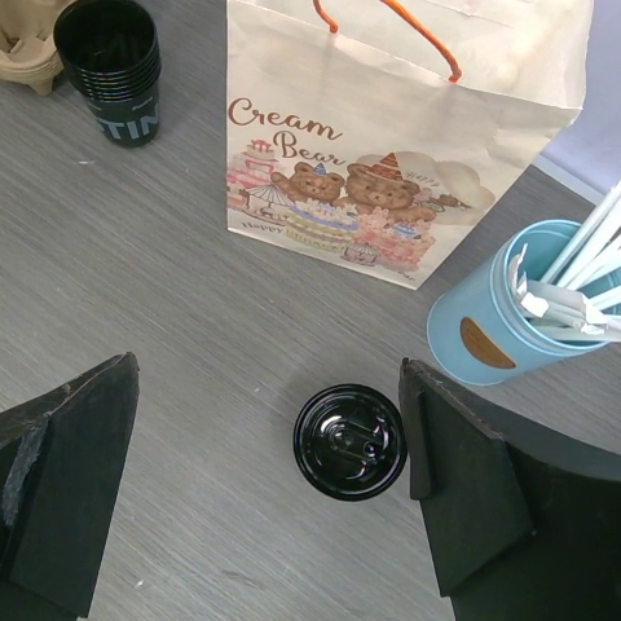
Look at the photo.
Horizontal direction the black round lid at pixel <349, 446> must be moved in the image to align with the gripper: left.
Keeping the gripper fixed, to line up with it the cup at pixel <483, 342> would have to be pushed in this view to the left.
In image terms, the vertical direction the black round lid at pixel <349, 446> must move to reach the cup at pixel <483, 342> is up.
